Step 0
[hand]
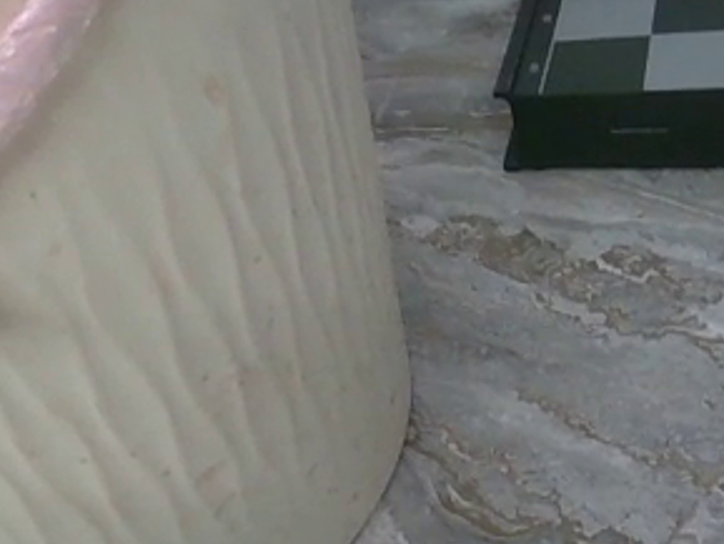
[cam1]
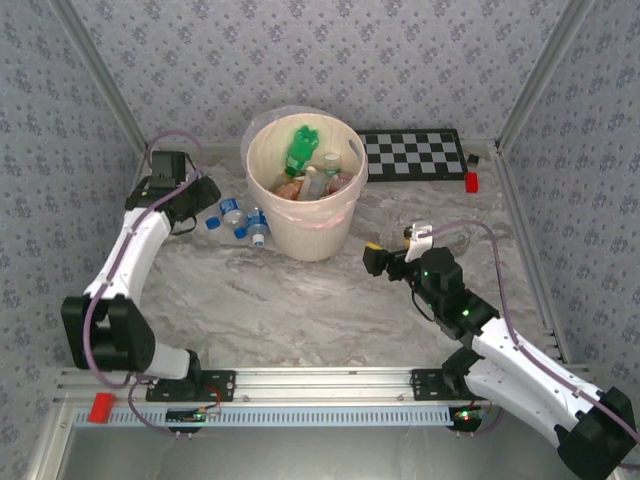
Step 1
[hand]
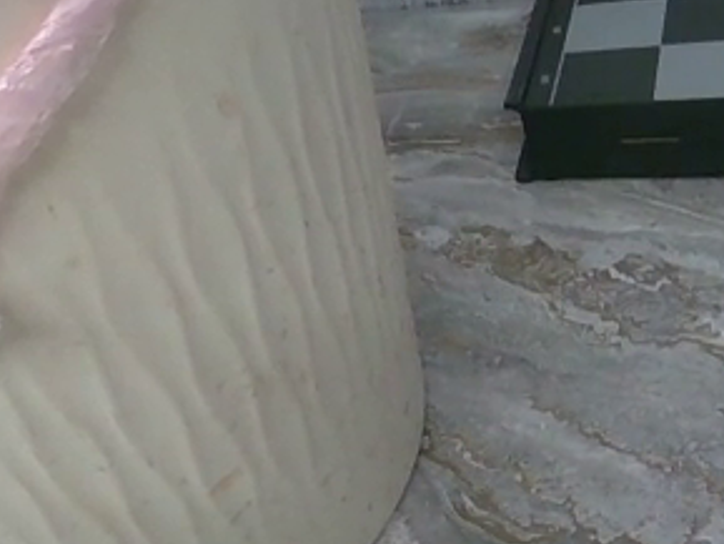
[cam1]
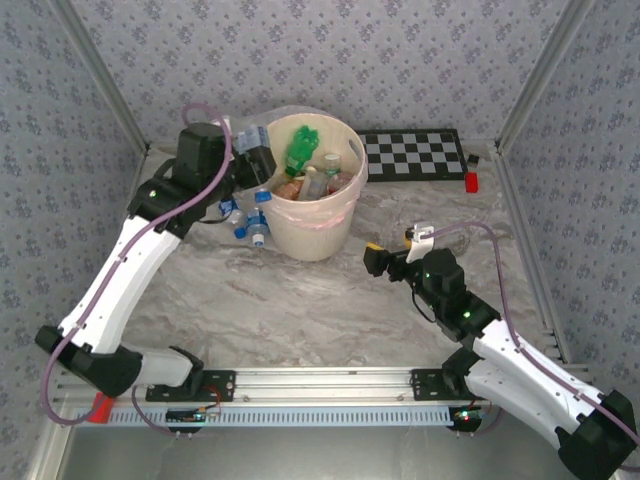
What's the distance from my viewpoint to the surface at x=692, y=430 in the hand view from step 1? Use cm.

34.1 centimeters

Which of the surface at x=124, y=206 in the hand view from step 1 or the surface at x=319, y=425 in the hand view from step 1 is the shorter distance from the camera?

the surface at x=124, y=206 in the hand view from step 1

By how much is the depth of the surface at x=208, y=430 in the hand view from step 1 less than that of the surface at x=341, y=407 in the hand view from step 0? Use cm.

5.3 centimeters

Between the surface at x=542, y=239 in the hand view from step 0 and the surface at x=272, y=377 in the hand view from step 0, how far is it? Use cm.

19.7 centimeters

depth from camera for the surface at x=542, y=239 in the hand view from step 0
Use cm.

41.8 centimeters

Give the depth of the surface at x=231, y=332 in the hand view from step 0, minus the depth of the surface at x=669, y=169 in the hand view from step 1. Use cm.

-20.0 centimeters

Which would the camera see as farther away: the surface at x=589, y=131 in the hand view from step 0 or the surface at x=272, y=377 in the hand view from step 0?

the surface at x=589, y=131 in the hand view from step 0

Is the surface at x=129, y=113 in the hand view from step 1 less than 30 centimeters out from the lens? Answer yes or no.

yes

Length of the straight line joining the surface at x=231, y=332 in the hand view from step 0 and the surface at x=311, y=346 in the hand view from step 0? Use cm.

3.8 centimeters

